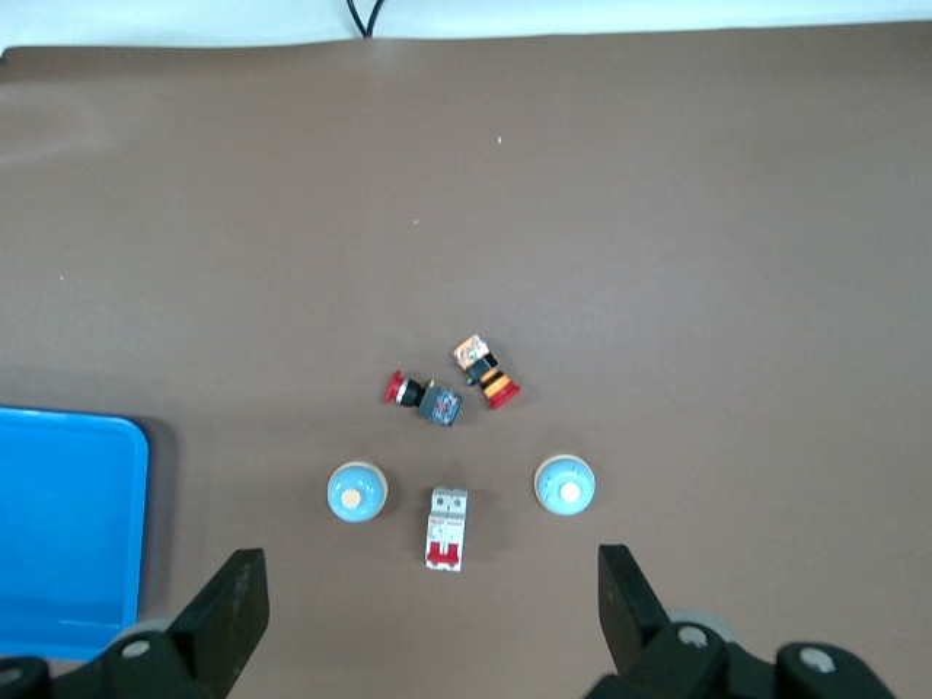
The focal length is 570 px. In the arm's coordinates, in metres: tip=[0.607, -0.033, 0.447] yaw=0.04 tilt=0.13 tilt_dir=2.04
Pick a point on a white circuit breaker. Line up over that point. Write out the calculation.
White circuit breaker: pixel (447, 501)
Where the gripper would land: (479, 408)
Offset right in the picture: about -0.033 m
Offset up in the picture: about -0.091 m
Picture right, in the arm's axes = (cos(yaw), sin(yaw)) = (cos(0.04), sin(0.04)) = (0.999, 0.040)
Picture up, in the arm's axes = (-sin(yaw), cos(yaw)) = (-0.040, 0.999)
Move = offset right * picture right + offset up * picture up = -0.033 * (0.999, 0.040) + (-0.091) * (-0.040, 0.999) = (-0.029, -0.092) m
New position = tip + move = (0.607, -0.033) + (-0.029, -0.092) = (0.578, -0.125) m
Distance to move = sqrt((-0.029)^2 + (-0.092)^2) = 0.096 m
Lined up before the move (within 0.02 m)? 0.096 >= 0.02, so no
